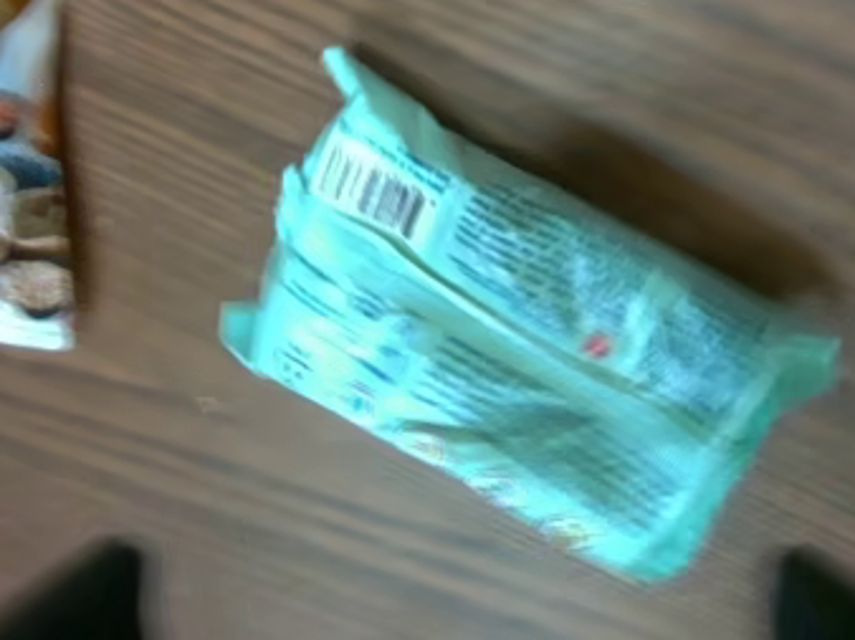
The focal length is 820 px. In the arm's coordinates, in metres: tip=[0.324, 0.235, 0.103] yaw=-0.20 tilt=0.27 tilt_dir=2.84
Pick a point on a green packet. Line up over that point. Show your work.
Green packet: pixel (512, 335)
Spot straight below the gripper: (589, 296)
Gap right in the image ≈ -0.016 m
Gap up in the image ≈ -0.011 m
Image right, in the arm's axes = (cos(yaw), sin(yaw)) = (cos(-0.20), sin(-0.20)) = (0.980, -0.199)
Image up, in the arm's axes = (-sin(yaw), cos(yaw)) = (0.199, 0.980)
Move = gap right * image right + gap up * image up = -0.016 * (0.980, -0.199) + (-0.011) * (0.199, 0.980) = (-0.018, -0.008) m
Goal = tip + move = (0.324, 0.235) + (-0.018, -0.008) = (0.306, 0.227) m
Distance to move = sqrt((-0.018)^2 + (-0.008)^2) = 0.01970 m
Already lined up (within 0.02 m)? 0.01970 < 0.02, so yes
